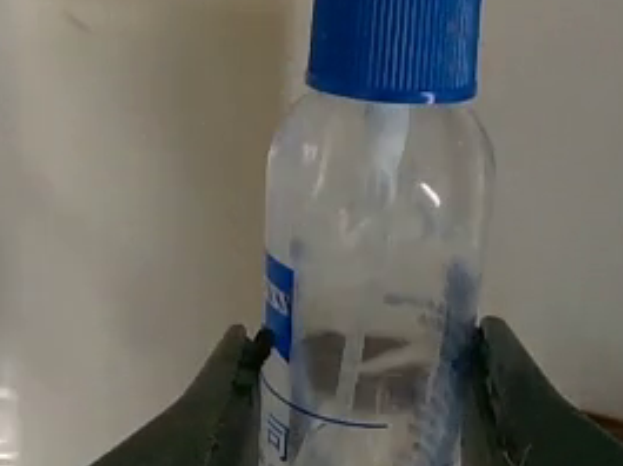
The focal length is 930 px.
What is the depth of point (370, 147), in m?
0.117
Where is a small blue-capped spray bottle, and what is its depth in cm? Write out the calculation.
Location: (379, 165)
Opposite edges: (266, 220), (484, 229)
Apparent size = sqrt((484 - 266)^2 + (229 - 220)^2) = 218 px
Actual size: about 3.0 cm
Distance = focal length * actual size / apparent size = 930 * 3.0 / 218 = 12.8 cm
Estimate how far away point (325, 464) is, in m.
0.126
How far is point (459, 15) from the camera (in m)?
0.117
